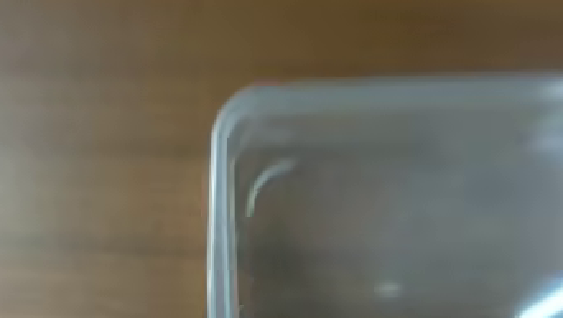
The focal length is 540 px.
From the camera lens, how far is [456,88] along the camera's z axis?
29.1 cm

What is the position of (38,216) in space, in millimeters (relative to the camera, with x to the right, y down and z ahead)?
(-120, 28, 257)

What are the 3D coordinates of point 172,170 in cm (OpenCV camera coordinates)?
(-5.5, 0.6, 26.7)

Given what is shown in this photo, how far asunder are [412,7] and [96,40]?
164 mm

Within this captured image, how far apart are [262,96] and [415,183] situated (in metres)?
0.092

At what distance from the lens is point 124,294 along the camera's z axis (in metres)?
0.260

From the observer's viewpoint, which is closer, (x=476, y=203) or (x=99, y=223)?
(x=99, y=223)

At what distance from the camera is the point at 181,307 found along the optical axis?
0.263 meters

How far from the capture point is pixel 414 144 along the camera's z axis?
0.937 ft

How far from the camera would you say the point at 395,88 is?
0.940 ft

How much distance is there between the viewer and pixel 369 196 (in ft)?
0.921

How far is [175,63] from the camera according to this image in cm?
27.1

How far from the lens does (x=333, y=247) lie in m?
0.276

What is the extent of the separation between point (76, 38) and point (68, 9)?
1.5 cm

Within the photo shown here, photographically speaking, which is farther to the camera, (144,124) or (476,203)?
(476,203)

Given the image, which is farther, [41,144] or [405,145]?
[405,145]

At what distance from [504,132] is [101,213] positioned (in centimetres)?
21.5

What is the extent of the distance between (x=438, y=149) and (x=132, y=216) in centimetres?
16.3

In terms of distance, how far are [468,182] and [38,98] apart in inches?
8.85

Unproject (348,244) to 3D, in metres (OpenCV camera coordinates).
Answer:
(0.034, 0.045, 0.277)

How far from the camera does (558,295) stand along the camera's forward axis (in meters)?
0.291
